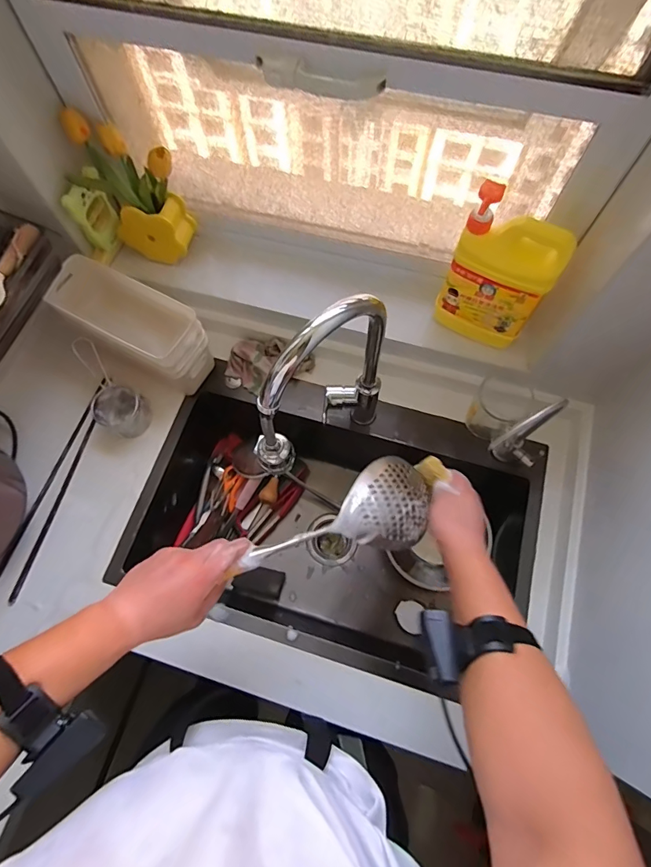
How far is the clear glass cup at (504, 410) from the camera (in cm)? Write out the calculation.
Endpoints: (518, 384), (488, 443)
Actual size ≈ 11.5 cm
Apparent size = sqrt((518 - 488)^2 + (443 - 384)^2) = 66 px
Focal length ≈ 430 px
Depth = focal length * actual size / apparent size = 430 * 11.5 / 66 = 74.9 cm
